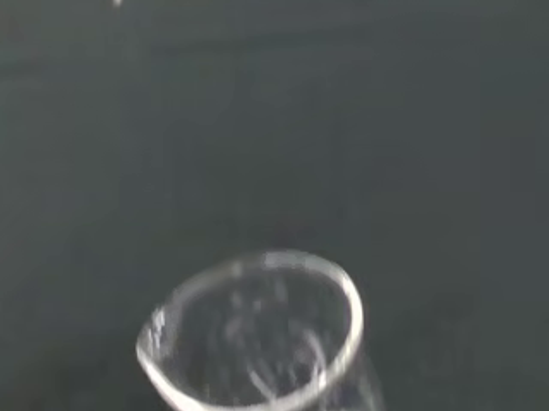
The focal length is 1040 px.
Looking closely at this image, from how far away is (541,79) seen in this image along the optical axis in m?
0.530

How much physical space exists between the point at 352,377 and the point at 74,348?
194 mm

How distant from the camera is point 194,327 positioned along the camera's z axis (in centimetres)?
34.4

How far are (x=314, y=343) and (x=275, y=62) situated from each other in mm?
278

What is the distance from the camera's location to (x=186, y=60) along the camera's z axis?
614 mm

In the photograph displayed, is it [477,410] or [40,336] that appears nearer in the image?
[477,410]

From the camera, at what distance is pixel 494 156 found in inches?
19.53

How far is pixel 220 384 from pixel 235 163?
7.92 inches

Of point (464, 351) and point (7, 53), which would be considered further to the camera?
point (7, 53)

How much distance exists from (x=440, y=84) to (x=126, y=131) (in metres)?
0.170

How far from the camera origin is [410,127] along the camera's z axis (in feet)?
1.727

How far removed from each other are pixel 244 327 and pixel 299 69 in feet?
0.858

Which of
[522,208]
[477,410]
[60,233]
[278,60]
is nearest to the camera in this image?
[477,410]

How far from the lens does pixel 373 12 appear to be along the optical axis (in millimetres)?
607

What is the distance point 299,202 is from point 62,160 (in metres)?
0.142

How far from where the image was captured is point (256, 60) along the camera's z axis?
59.9 cm

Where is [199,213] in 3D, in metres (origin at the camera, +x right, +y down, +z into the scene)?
(-0.036, 0.004, 0.515)

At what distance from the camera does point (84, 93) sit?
2.008 feet

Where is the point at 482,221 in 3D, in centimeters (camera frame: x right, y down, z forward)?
(9.4, 0.7, 46.5)

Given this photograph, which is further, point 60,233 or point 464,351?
point 60,233

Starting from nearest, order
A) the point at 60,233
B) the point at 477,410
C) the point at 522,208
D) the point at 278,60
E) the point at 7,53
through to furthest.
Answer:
the point at 477,410
the point at 522,208
the point at 60,233
the point at 278,60
the point at 7,53

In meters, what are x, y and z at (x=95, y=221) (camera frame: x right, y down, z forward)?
(-0.088, 0.008, 0.528)

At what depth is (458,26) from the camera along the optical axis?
579 millimetres
